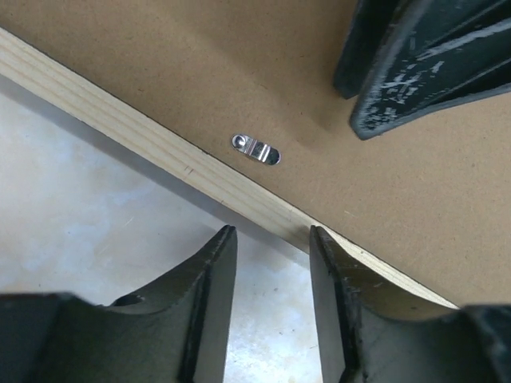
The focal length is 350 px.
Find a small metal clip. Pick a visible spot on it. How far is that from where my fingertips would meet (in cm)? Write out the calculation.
Where the fingertips would meet: at (272, 236), depth ~ 14.9 cm
Small metal clip: at (255, 149), depth ~ 15.4 cm
Ahead = object depth - fingertip depth = 15.4 - 14.9 = 0.5 cm
Right of the fingertips ~ -0.7 cm
Down from the fingertips ~ -3.8 cm
Distance = sqrt(ahead**2 + right**2 + down**2) = sqrt(0.5**2 + (-0.7)**2 + (-3.8)**2) = 3.9 cm
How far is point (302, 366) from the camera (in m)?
0.179
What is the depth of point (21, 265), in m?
0.150
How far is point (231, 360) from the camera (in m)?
0.172
